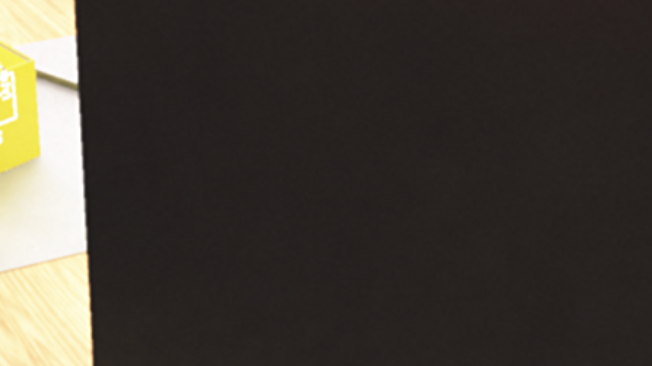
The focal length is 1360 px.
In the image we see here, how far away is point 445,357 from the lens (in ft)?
0.962

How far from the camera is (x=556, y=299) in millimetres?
267

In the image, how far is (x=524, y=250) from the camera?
10.53 inches

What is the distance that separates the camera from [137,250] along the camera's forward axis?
34.9cm

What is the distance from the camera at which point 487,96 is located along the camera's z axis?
0.258m

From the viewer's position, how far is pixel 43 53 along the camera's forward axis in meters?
0.939

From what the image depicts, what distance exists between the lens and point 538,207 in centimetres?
26.1

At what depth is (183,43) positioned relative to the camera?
306 millimetres

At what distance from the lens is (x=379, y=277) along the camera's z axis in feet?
0.971
